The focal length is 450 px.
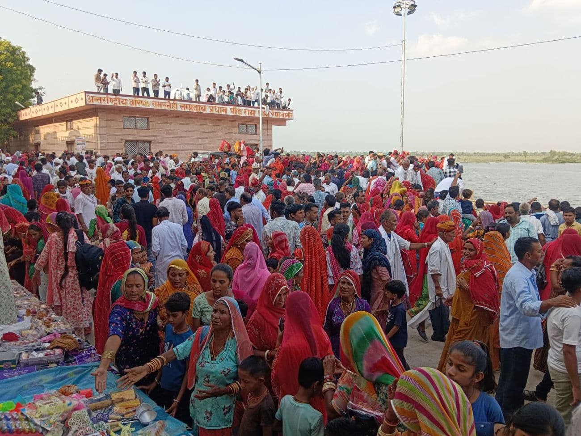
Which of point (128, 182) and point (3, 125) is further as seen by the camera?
point (3, 125)

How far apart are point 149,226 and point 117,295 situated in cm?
351

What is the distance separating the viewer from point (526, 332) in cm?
371

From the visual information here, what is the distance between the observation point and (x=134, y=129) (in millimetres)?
23984

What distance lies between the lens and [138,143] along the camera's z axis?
24.4 metres

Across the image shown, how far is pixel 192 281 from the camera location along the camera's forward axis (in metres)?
4.28

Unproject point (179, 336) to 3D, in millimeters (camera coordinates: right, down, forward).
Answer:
(-804, 857, 3285)

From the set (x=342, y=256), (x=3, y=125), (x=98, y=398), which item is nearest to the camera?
(x=98, y=398)

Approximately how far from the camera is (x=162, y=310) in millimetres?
3713

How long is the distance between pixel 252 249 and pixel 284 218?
1948 mm

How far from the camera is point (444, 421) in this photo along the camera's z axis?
171 cm

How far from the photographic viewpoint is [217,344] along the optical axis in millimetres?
3012

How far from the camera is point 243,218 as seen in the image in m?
7.25

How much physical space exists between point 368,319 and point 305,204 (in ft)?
12.8

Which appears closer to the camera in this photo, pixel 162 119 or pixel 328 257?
pixel 328 257

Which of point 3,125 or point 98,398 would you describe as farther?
point 3,125

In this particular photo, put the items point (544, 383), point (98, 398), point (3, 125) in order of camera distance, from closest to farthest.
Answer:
point (98, 398), point (544, 383), point (3, 125)

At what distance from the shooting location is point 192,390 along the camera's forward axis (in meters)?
3.25

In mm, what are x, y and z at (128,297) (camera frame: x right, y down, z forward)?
(-1202, 589, 3377)

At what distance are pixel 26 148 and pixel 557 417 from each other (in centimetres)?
3625

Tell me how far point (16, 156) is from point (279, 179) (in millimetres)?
12253

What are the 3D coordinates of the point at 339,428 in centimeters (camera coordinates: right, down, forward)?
(26, 112, 242)

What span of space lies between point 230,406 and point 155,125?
24.0 metres
